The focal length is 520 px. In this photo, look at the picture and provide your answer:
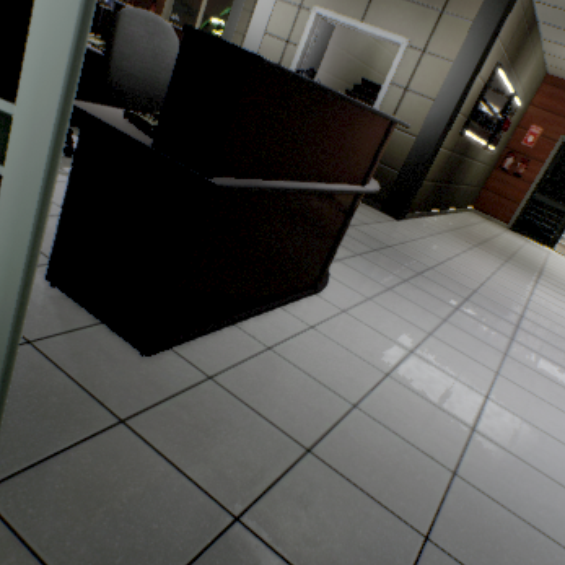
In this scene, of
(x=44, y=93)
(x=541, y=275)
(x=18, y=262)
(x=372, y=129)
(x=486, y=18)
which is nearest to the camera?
(x=44, y=93)

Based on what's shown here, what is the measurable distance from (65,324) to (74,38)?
1.46 metres

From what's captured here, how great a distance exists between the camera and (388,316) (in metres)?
3.70

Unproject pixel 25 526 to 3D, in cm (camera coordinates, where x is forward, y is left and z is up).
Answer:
(124, 64, -61)

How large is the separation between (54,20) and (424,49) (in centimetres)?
715

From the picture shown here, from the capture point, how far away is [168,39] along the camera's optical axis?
314 cm

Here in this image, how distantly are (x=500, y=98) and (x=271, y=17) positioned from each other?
4006 mm

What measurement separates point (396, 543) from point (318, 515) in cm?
28

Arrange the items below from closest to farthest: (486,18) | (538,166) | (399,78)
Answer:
(486,18)
(399,78)
(538,166)

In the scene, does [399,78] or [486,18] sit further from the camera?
[399,78]

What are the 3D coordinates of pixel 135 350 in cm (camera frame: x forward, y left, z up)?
(210, 61, -29)

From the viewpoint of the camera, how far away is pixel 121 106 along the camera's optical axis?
264 centimetres

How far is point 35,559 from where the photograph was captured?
3.87ft

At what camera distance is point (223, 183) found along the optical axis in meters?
1.85

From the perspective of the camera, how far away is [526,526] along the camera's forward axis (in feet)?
6.85

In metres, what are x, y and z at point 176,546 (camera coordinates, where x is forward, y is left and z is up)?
(1.36, 0.29, -0.71)

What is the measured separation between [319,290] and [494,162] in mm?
10230

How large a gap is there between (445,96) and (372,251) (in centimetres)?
301

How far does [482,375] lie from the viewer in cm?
340

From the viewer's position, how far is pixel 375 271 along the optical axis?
4654 millimetres

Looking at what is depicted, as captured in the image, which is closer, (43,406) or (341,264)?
(43,406)

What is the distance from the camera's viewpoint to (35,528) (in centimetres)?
125
